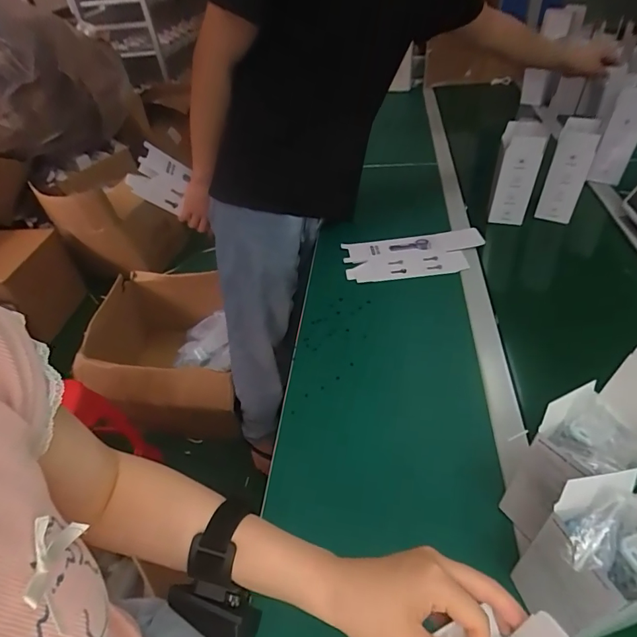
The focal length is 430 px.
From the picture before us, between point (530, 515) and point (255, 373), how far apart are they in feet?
2.687

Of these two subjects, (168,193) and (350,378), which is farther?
(168,193)

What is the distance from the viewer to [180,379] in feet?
4.284

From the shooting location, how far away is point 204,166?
0.898 meters

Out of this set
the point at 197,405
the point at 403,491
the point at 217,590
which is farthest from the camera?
the point at 197,405

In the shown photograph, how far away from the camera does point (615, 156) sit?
1.068 meters

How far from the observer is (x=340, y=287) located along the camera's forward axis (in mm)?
838

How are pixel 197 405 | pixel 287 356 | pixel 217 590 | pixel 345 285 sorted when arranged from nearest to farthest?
pixel 217 590, pixel 345 285, pixel 287 356, pixel 197 405

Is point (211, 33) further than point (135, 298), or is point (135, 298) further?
point (135, 298)

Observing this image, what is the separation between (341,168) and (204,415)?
2.795 ft

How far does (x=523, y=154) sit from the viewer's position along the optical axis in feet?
2.854

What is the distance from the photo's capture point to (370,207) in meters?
0.964

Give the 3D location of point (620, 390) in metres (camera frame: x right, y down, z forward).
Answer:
(0.280, 0.067, 0.397)

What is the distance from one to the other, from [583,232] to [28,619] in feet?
3.737

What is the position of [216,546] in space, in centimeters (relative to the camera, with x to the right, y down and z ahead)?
(-7.3, 16.4, 30.7)

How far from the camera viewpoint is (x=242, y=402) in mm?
1272

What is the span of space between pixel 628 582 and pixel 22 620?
0.391 meters

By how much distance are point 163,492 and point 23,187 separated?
2.018 m

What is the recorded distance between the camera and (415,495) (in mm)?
627

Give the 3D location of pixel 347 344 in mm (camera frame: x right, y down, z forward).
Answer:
(49, 44, 728)

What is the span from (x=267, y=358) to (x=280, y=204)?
1.279 feet

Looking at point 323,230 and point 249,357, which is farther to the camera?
point 249,357

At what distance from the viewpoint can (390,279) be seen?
849 millimetres
